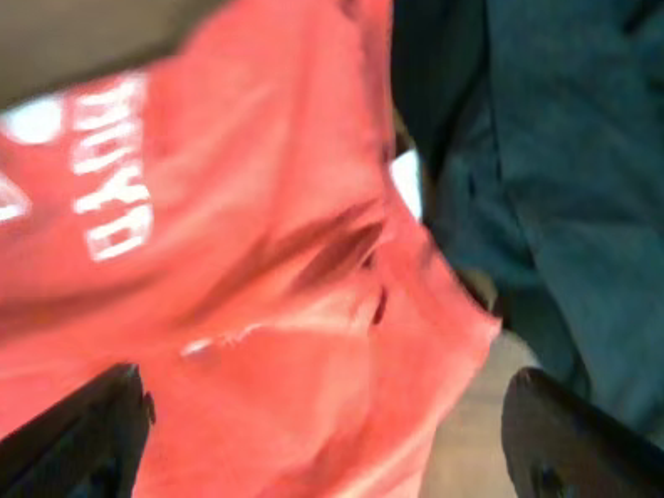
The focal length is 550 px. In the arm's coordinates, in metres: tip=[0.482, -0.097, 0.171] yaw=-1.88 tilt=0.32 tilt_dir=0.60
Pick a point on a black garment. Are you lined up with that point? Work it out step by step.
Black garment: pixel (632, 93)
Spot straight below the gripper: (422, 183)
Error right in the image ~ 0.083 m
Error up in the image ~ 0.046 m
Image right, in the arm's axes = (cos(yaw), sin(yaw)) = (cos(-1.88), sin(-1.88)) = (-0.304, -0.953)
Image up, in the arm's axes = (-sin(yaw), cos(yaw)) = (0.953, -0.304)
Move = error right * image right + error up * image up = 0.083 * (-0.304, -0.953) + 0.046 * (0.953, -0.304) = (0.019, -0.093) m
Target = tip + move = (0.482, -0.097) + (0.019, -0.093) = (0.501, -0.190) m
Length of the move = sqrt(0.019**2 + (-0.093)**2) = 0.095 m
Lined up (within 0.02 m)? 0.095 >= 0.02, so no
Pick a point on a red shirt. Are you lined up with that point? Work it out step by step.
Red shirt: pixel (163, 227)
Spot straight below the gripper: (422, 183)
Error right in the image ~ -0.126 m
Error up in the image ~ -0.023 m
Image right, in the arm's axes = (cos(yaw), sin(yaw)) = (cos(-1.88), sin(-1.88)) = (-0.304, -0.953)
Image up, in the arm's axes = (-sin(yaw), cos(yaw)) = (0.953, -0.304)
Move = error right * image right + error up * image up = -0.126 * (-0.304, -0.953) + (-0.023) * (0.953, -0.304) = (0.016, 0.127) m
Target = tip + move = (0.482, -0.097) + (0.016, 0.127) = (0.498, 0.030) m
Length of the move = sqrt(0.016**2 + 0.127**2) = 0.128 m
Lined up (within 0.02 m)? 0.128 >= 0.02, so no
